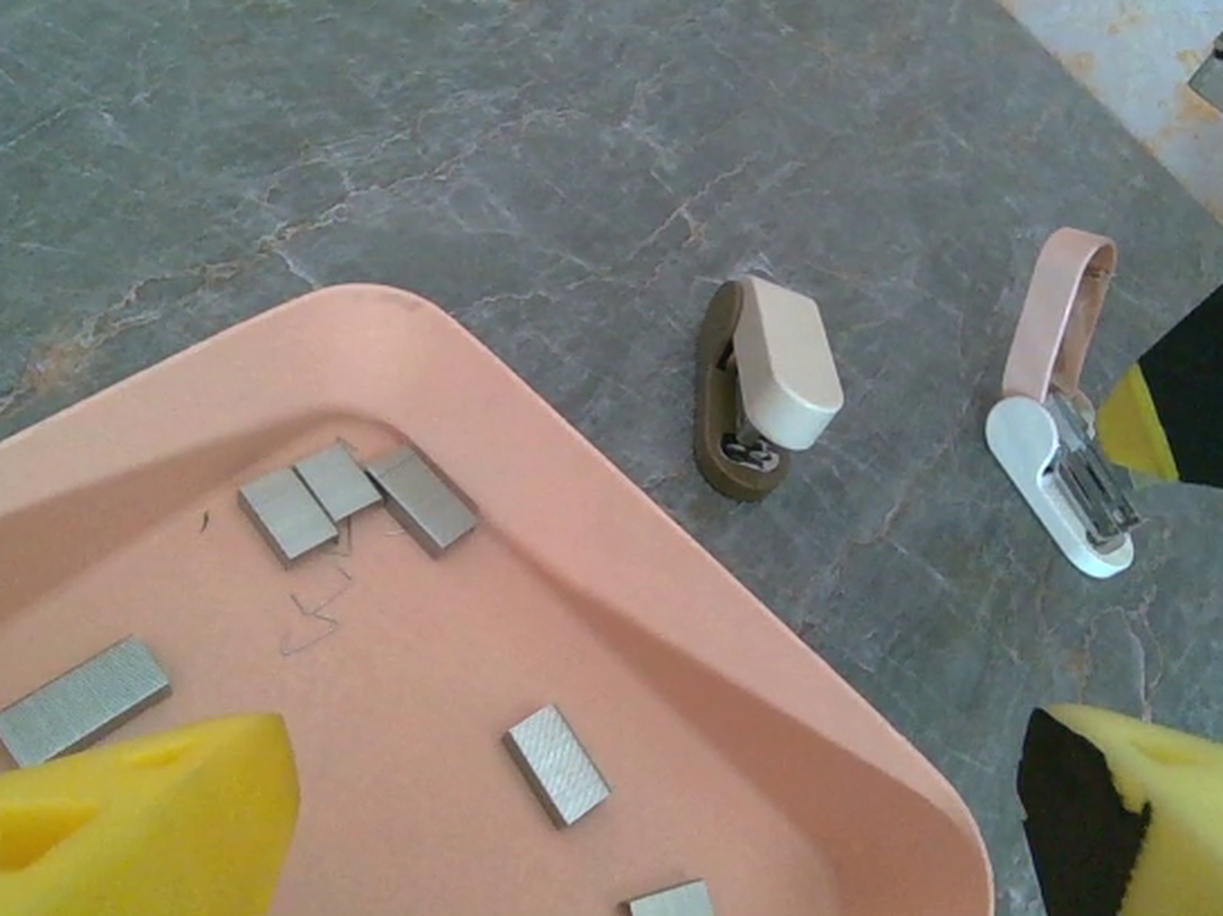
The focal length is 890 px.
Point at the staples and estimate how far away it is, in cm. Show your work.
Location: (364, 490)
Edges: (317, 453), (358, 510)
Apparent size = √((358 − 317)² + (510 − 453)²) = 70 px
True size ≈ 1.7 cm
Depth = focal length × true size / apparent size = 890 × 1.7 / 70 = 21.6 cm
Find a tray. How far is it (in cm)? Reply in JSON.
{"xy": [678, 629], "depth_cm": 19.3}
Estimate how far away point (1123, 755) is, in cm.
7.7
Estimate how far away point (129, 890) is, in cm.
6.8
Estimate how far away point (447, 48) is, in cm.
31.4
